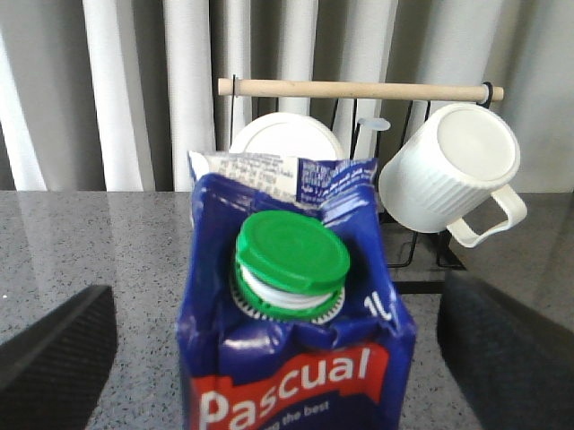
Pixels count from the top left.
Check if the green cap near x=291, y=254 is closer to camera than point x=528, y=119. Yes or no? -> Yes.
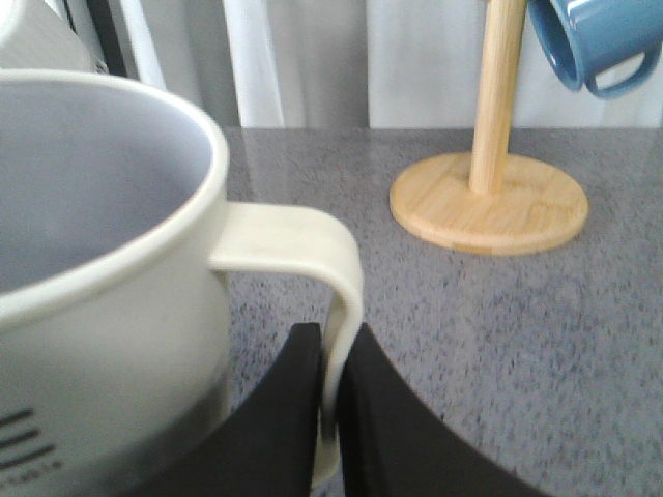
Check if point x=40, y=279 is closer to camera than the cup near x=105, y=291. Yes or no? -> No.
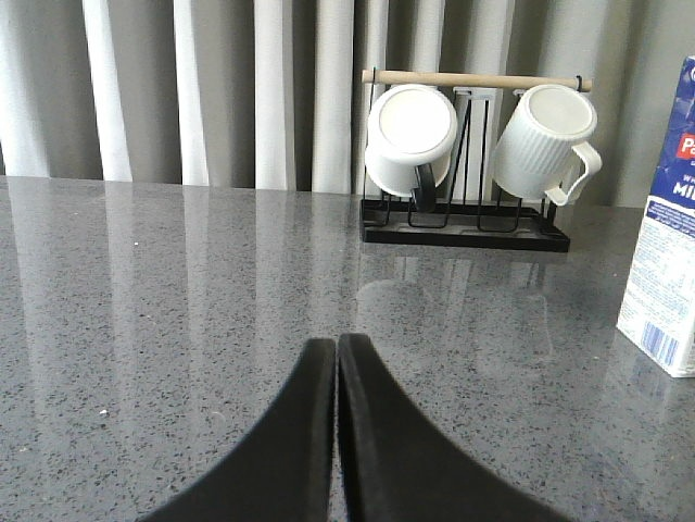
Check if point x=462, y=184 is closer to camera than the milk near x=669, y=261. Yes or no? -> No.
